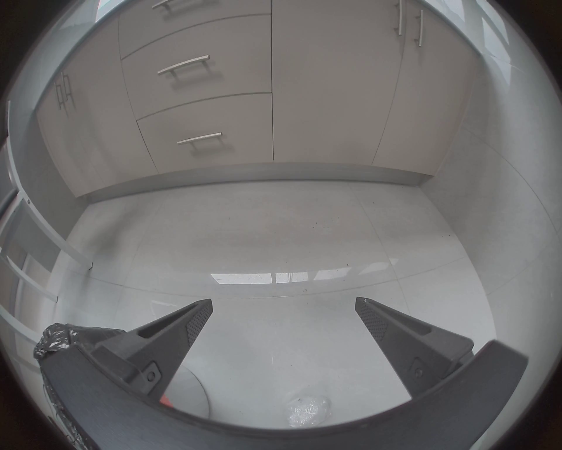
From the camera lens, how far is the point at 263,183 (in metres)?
0.606

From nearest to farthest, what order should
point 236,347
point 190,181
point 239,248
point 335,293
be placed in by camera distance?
1. point 236,347
2. point 335,293
3. point 239,248
4. point 190,181

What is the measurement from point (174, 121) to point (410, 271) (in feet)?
2.795

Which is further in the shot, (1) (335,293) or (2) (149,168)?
(2) (149,168)

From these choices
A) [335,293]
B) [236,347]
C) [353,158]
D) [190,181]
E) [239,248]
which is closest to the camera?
[236,347]

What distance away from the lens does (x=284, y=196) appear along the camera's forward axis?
0.552 metres

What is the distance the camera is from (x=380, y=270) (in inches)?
14.36

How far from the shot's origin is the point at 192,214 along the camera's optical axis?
0.490 meters

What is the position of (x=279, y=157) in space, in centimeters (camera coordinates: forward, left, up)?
(48.5, 0.2, 22.9)

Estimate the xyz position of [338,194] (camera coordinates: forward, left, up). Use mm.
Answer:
(569, -228, 122)

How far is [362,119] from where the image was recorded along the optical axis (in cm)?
38.2

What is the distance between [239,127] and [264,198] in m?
0.253

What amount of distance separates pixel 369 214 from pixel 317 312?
1.288 ft

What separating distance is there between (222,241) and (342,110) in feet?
1.736

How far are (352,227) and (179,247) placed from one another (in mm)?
545

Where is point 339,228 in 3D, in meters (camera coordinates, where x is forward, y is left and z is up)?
(0.459, -0.186, -0.010)

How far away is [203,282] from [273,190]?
398 mm

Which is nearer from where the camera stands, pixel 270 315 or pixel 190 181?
pixel 270 315

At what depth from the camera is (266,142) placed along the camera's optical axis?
1.453 feet

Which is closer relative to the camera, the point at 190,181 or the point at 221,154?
the point at 221,154

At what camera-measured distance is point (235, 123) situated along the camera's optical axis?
0.387 meters

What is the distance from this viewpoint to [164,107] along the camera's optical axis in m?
0.307

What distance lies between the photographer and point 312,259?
0.391 m
